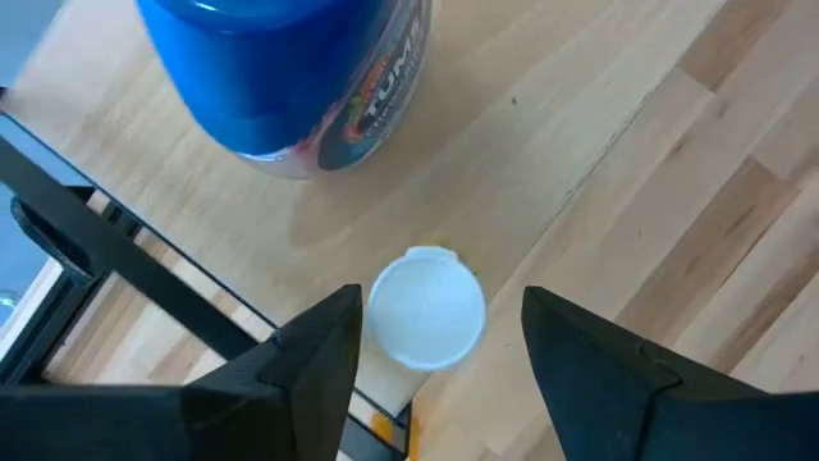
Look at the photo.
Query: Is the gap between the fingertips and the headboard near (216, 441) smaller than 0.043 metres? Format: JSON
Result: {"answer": null}
